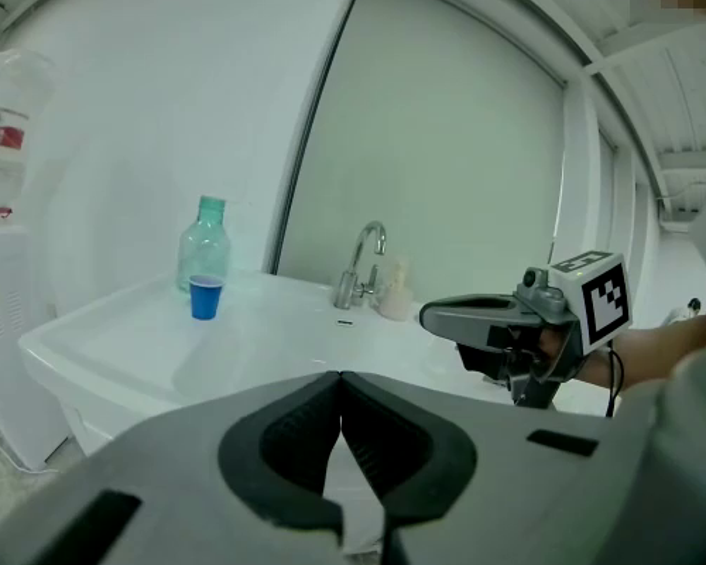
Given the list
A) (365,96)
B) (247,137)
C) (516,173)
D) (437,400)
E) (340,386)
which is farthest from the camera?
(516,173)

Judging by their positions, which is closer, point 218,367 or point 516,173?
point 218,367

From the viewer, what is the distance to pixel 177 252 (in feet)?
1.78

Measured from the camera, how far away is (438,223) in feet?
2.66

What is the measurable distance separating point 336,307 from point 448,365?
1.101 ft

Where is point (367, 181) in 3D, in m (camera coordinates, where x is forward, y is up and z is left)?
(0.723, 0.366, -0.057)

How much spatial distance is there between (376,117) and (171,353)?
915 millimetres

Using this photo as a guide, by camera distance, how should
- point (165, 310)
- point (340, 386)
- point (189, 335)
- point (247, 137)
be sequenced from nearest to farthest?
1. point (340, 386)
2. point (189, 335)
3. point (165, 310)
4. point (247, 137)

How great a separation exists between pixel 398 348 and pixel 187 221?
70.0cm

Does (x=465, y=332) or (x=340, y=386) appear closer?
(x=340, y=386)

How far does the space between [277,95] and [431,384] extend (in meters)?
0.84

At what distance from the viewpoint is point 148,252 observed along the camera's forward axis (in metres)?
0.52

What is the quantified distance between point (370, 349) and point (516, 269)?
0.96 metres

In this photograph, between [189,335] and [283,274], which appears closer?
[189,335]

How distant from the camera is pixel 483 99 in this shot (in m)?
0.74

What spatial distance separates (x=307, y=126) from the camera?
62.8cm

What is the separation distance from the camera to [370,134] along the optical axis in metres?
0.69

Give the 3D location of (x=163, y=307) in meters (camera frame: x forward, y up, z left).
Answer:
(0.334, -0.056, 0.376)

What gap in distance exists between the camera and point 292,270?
2.433ft

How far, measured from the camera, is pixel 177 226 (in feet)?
1.72

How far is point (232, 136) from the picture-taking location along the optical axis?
1.617 ft

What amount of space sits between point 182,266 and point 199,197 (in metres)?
0.25

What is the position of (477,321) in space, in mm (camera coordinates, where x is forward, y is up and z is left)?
(169, -34, -106)
